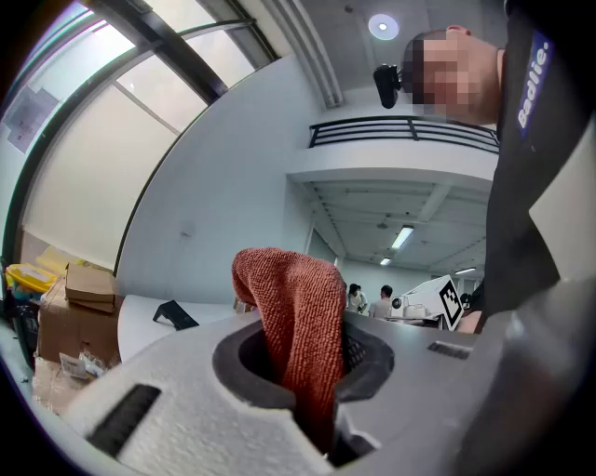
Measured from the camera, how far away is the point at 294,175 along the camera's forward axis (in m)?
1.68

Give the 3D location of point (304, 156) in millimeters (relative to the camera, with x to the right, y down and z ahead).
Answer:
(89, -1046, 1651)

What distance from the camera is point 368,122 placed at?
1.62 m

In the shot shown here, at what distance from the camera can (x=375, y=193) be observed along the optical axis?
1.86 m

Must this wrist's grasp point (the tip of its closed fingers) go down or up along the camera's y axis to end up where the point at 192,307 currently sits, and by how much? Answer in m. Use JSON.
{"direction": "down", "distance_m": 0.398}

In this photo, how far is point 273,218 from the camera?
162.5 centimetres

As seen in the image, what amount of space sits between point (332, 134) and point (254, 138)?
128.8cm

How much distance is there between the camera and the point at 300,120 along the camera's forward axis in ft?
5.84

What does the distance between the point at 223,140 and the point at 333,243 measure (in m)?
3.66

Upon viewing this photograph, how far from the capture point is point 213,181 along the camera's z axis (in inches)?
36.98

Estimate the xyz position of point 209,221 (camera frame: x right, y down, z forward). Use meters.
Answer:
(-0.677, -0.124, 0.962)

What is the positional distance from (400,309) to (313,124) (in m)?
2.95

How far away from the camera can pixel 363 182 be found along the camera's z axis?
1.75 metres

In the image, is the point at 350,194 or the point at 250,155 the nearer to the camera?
the point at 250,155

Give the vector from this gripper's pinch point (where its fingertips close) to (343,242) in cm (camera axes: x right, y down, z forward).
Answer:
(141.2, 8.3, 418.3)

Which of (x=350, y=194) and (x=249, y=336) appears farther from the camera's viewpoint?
(x=350, y=194)

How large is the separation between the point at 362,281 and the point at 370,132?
4.42 meters

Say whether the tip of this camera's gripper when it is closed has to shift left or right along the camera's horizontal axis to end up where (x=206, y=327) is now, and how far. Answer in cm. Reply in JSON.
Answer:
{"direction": "left", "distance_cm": 6.1}

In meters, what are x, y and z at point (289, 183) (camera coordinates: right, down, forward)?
(-0.118, -0.726, 1.795)

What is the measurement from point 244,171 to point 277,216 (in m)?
0.67

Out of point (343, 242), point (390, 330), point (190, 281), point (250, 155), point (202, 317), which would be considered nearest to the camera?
point (390, 330)

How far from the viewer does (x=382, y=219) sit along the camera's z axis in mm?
2435

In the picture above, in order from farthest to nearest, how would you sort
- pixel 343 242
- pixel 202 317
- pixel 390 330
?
pixel 343 242, pixel 202 317, pixel 390 330

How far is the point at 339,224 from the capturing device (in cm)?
324.8

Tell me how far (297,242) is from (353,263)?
3.45 meters

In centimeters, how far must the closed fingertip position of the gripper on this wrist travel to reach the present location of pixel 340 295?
3.9
